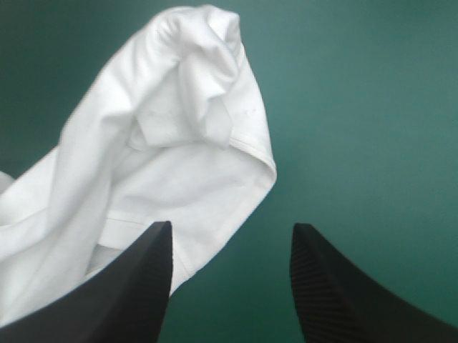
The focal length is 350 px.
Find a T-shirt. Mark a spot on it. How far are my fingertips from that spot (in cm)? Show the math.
Where the fingertips would meet: pixel (232, 247), depth: about 12.2 cm
T-shirt: pixel (178, 128), depth: about 20.6 cm
Forward = object depth - fingertip depth = 20.6 - 12.2 = 8.4 cm
Right of the fingertips: about -3.0 cm
Down from the fingertips: about -4.8 cm
Total distance = sqrt(forward^2 + right^2 + down^2) = sqrt(8.4^2 + (-3.0)^2 + (-4.8)^2) = 10.1 cm
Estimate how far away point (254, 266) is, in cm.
24.9
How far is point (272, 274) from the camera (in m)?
0.249
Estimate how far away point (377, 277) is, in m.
0.250
